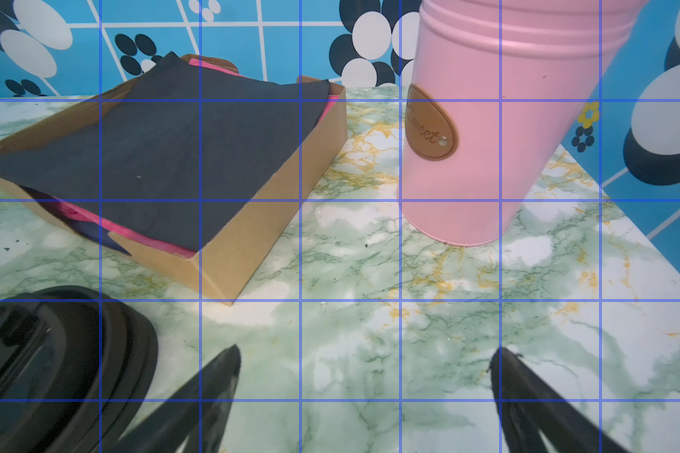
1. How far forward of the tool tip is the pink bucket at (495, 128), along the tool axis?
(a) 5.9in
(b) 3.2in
b
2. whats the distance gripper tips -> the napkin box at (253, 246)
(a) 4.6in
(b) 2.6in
a
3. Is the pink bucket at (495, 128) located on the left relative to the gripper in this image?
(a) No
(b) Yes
a
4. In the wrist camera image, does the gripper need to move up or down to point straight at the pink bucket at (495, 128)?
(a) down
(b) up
b
